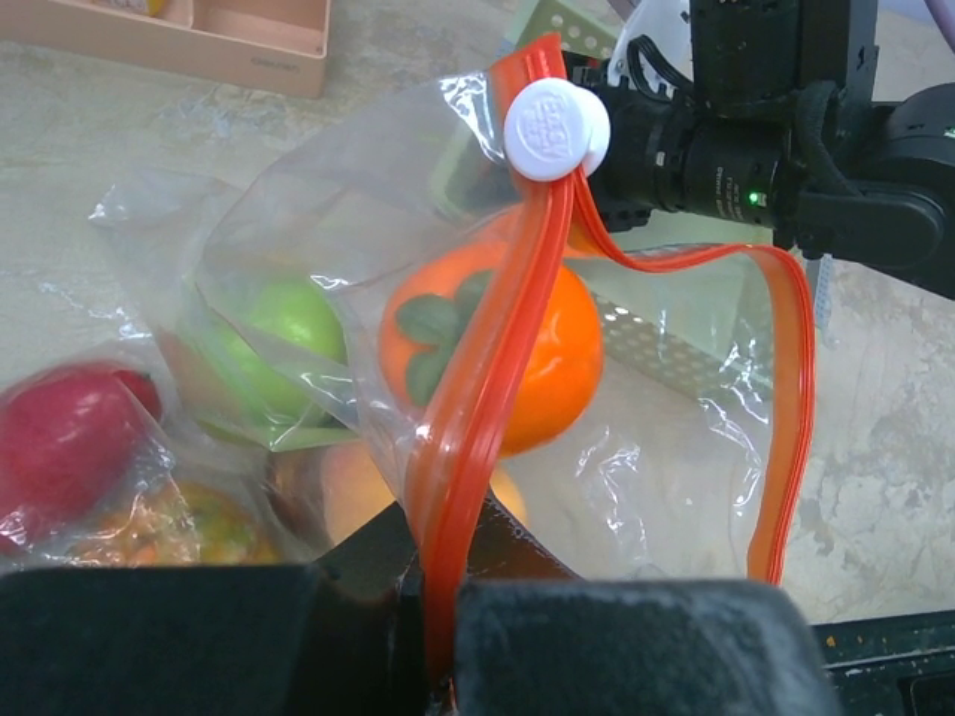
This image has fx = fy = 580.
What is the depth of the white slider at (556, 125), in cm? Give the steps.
Actual span: about 1.4 cm
Edges: (556, 78), (556, 179)
Span in the image = 179 - 78 = 101 px
Distance from the camera = focal length * actual span / span in the image = 580 * 1.4 / 101 = 8.0 cm
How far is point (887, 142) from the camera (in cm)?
23.8
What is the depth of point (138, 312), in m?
0.347
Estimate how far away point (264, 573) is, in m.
0.033
